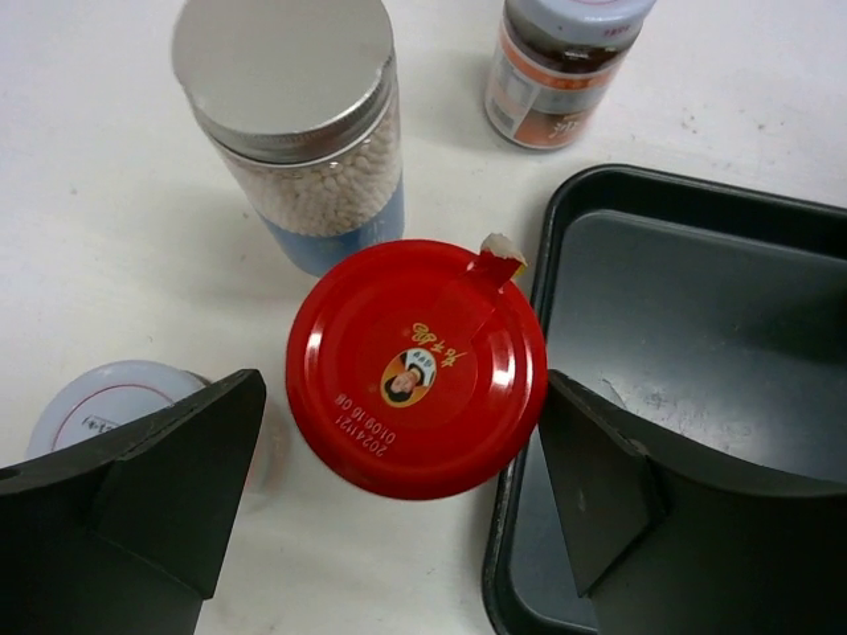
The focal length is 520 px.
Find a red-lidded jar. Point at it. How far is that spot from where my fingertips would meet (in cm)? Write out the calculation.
Where the fingertips would meet: pixel (397, 382), depth ≈ 14.9 cm
Red-lidded jar: pixel (416, 357), depth ≈ 12.8 cm
Forward = object depth - fingertip depth = 12.8 - 14.9 = -2.1 cm
Right of the fingertips ≈ 0.5 cm
Down from the fingertips ≈ -0.8 cm
Distance = √(forward² + right² + down²) = √((-2.1)² + 0.5² + (-0.8)²) = 2.3 cm
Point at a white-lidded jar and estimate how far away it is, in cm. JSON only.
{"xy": [289, 80], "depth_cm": 13.1}
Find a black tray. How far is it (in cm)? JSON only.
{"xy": [690, 298], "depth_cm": 27.2}
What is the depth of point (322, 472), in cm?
25.3
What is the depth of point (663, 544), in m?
0.076
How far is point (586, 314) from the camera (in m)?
0.270
